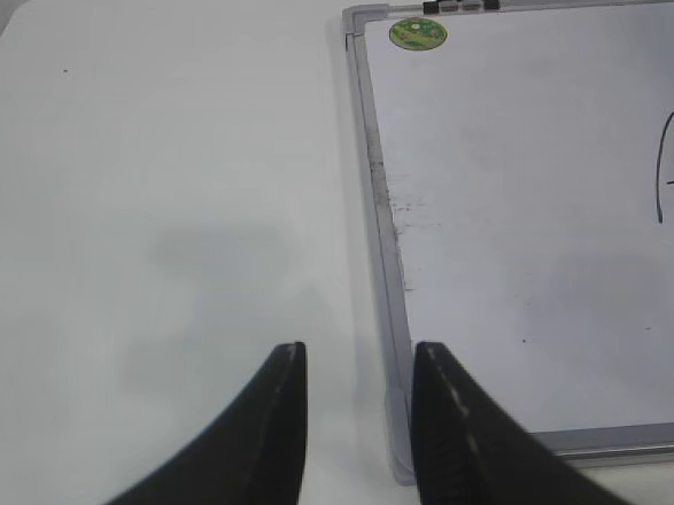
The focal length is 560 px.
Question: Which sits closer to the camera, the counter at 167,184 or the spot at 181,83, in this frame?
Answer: The counter at 167,184

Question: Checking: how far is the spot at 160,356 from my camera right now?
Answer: 34.2 centimeters

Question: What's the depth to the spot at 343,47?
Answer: 53.0 centimeters

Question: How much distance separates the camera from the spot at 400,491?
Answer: 28.7 centimeters

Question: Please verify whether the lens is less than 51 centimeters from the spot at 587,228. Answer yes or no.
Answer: Yes

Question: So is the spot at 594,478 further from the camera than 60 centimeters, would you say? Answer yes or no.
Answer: No

